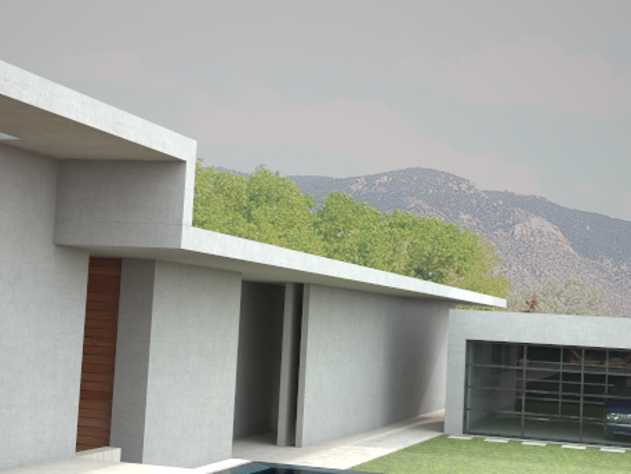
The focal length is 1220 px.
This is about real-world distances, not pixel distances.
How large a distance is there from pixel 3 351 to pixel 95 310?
204 inches

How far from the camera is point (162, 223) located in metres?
12.8

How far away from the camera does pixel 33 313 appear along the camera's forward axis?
1278 centimetres

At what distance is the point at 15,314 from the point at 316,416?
11447 mm

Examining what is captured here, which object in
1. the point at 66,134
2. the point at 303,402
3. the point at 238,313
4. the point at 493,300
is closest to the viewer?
the point at 66,134

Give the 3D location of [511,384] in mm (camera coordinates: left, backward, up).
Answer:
(-4346, -27370, -3275)

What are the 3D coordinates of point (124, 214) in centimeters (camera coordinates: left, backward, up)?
(203, -1291, 23)

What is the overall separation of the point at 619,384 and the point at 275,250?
44.1 feet

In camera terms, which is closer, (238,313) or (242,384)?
(238,313)

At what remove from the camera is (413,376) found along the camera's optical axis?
31574 mm

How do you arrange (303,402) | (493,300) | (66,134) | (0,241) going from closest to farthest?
(66,134) < (0,241) < (303,402) < (493,300)

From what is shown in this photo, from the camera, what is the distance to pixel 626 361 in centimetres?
2673

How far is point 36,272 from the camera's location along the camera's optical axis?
12809 mm

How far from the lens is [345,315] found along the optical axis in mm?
24957

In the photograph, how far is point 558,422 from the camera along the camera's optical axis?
2702cm

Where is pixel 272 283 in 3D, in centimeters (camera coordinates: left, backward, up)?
(87, -2459, -94)

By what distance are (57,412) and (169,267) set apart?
10.9 ft

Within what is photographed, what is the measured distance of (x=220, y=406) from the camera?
59.7ft

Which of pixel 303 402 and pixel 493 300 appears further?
pixel 493 300

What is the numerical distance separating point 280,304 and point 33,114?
15766 millimetres

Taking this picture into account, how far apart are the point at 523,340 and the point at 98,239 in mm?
15998

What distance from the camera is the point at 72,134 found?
1123cm

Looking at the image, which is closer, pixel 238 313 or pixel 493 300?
pixel 238 313
